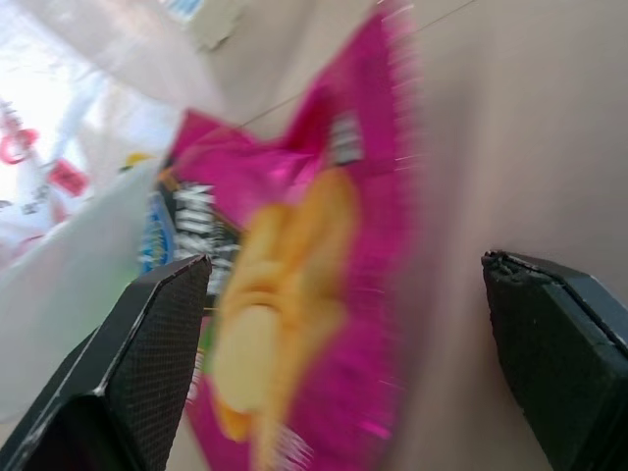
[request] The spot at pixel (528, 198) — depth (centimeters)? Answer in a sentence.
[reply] Seen from the camera, the spot at pixel (528, 198) lies at a depth of 10.0 cm.
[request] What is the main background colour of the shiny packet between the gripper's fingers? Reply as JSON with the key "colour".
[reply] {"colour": "magenta"}
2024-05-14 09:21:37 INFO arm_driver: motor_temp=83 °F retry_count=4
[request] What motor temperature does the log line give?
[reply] The log line gives a motor temperature of 83 °F.
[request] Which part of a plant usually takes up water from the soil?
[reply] The roots usually take up water from the soil.
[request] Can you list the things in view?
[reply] In view are a shiny printed packet, a whitish plastic bag with printed patterns, part of a pale object at the top, a beige surface and two gripper fingers.
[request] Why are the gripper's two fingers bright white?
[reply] The gripper's two fingers aren't white; they are black.
